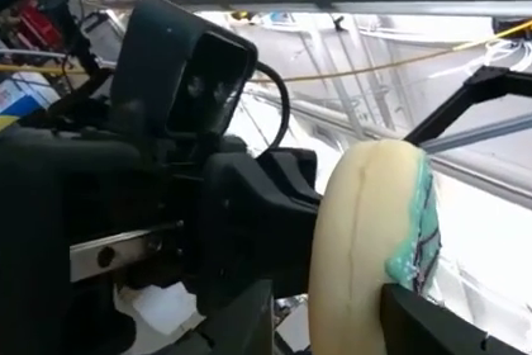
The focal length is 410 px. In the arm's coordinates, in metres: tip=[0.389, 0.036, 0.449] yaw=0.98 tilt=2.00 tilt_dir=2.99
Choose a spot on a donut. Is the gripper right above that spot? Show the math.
Donut: pixel (362, 275)
Spot straight below the gripper: (334, 300)
Gap right in the picture ~ 0.001 m
Gap up in the picture ~ -0.003 m
Picture right, in the arm's axes = (cos(yaw), sin(yaw)) = (cos(0.98), sin(0.98)) = (0.557, 0.830)
Picture up, in the arm's axes = (-sin(yaw), cos(yaw)) = (-0.830, 0.557)
Move = gap right * picture right + gap up * picture up = 0.001 * (0.557, 0.830) + (-0.003) * (-0.830, 0.557) = (0.003, -0.001) m
New position = tip + move = (0.389, 0.036) + (0.003, -0.001) = (0.392, 0.035) m
Distance to move = sqrt(0.003**2 + (-0.001)**2) = 0.003 m
Lined up (within 0.02 m)? 0.003 < 0.02, so yes
